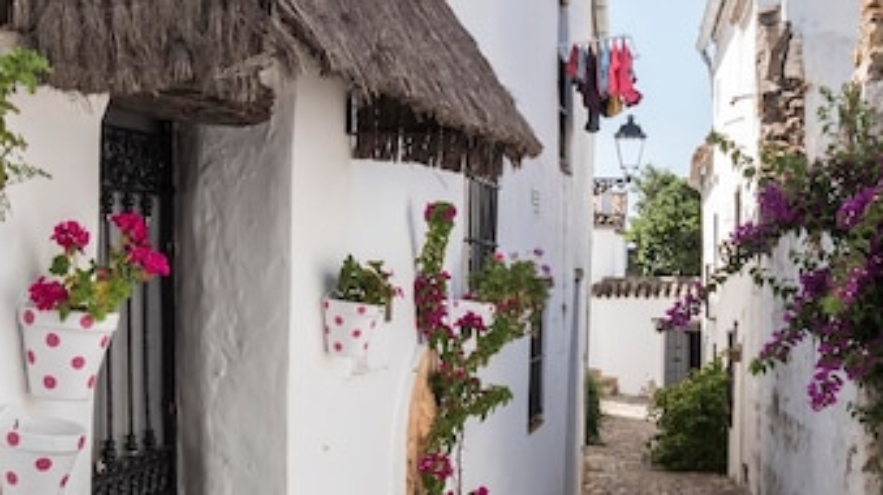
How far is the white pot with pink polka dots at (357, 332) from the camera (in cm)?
503.9
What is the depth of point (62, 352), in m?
3.148
